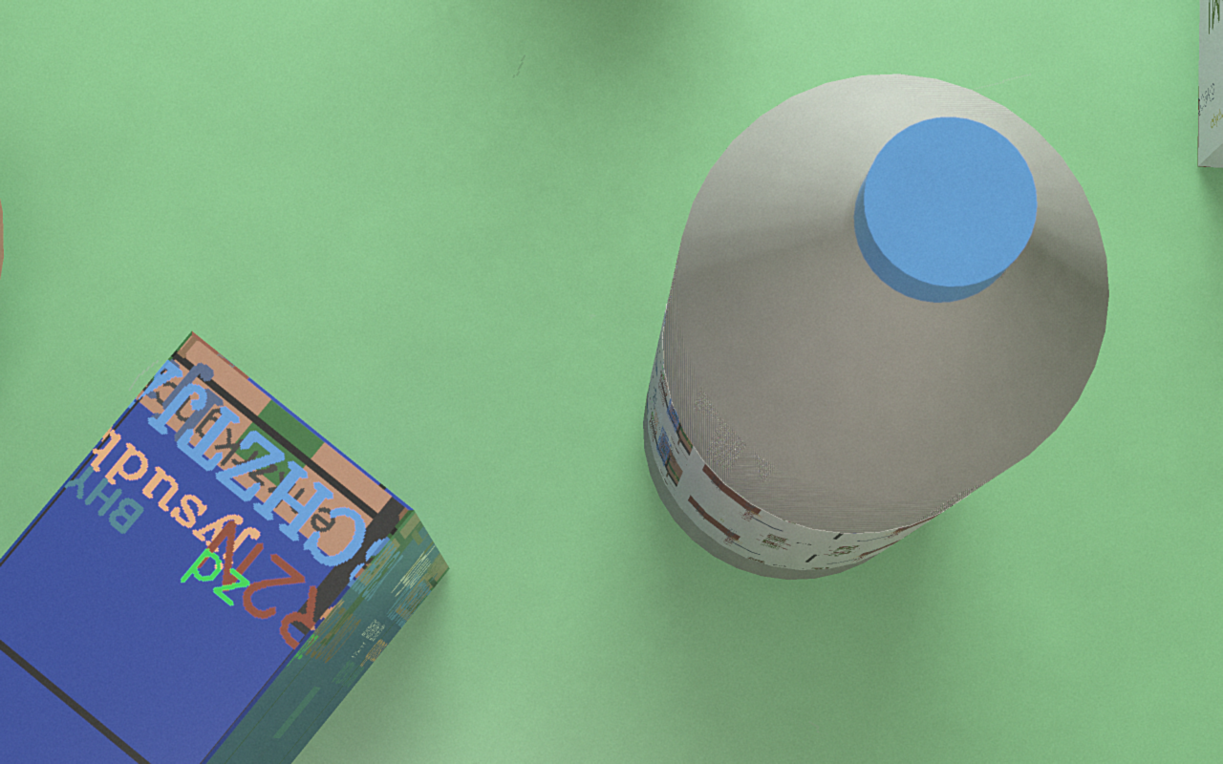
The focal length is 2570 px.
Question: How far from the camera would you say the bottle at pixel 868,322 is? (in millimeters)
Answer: Around 472 millimeters

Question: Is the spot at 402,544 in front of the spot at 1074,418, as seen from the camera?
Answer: Yes

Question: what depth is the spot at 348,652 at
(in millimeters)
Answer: Around 658 millimeters

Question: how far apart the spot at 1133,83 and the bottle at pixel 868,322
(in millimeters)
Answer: Around 325 millimeters

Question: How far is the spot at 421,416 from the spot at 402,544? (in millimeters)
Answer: Around 157 millimeters

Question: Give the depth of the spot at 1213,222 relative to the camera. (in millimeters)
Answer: Around 762 millimeters

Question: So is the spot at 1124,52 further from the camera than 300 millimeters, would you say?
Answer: Yes

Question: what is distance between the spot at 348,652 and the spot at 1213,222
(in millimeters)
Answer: Around 292 millimeters

